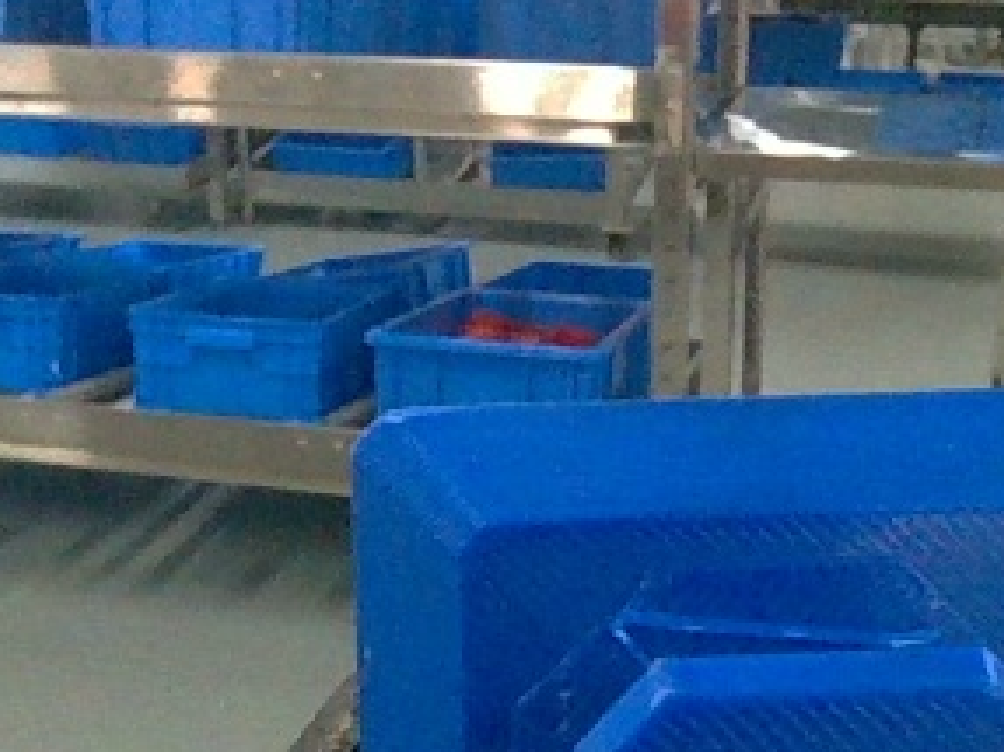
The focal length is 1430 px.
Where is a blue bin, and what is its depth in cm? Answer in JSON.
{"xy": [428, 369], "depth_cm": 208.2}
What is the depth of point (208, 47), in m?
2.001
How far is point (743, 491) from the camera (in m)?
0.076
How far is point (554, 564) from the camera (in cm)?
7.3
